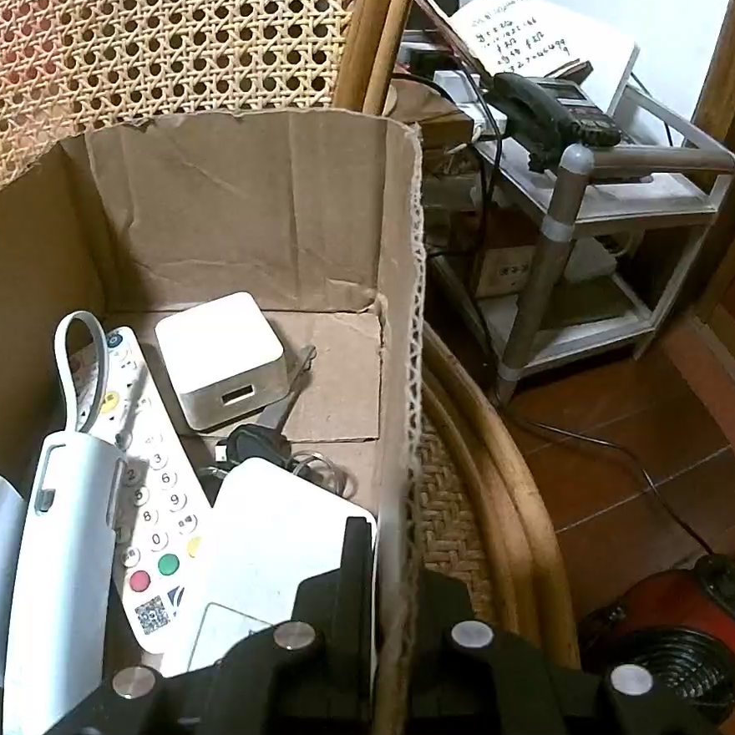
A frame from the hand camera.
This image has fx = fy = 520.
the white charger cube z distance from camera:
195 millimeters
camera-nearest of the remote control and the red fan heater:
the remote control
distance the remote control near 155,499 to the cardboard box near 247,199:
129 millimeters
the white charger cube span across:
46 millimeters
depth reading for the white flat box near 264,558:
139 millimeters
